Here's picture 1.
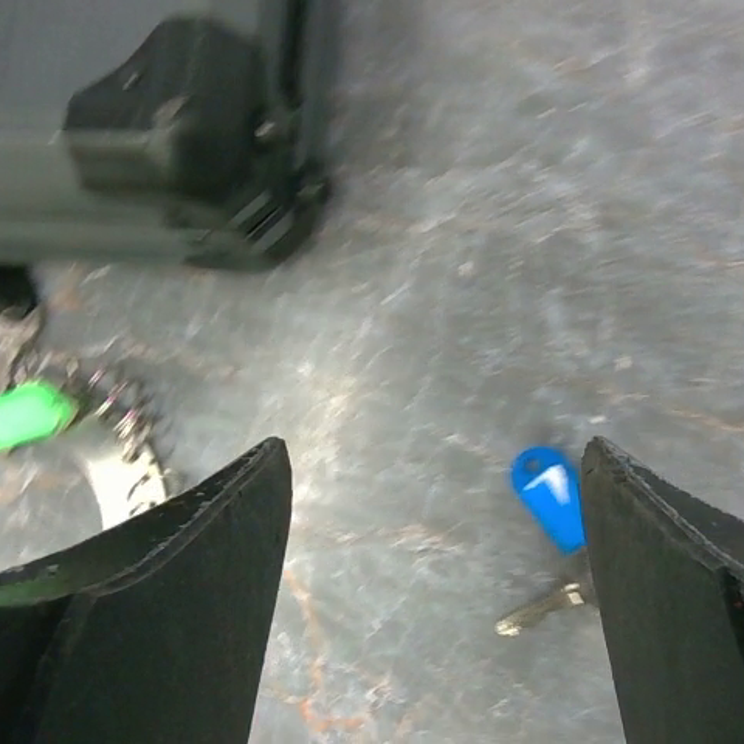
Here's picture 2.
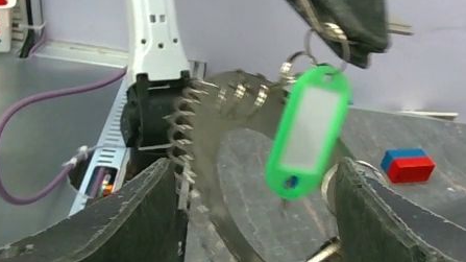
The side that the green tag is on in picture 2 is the right.
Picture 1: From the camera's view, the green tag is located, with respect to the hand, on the left.
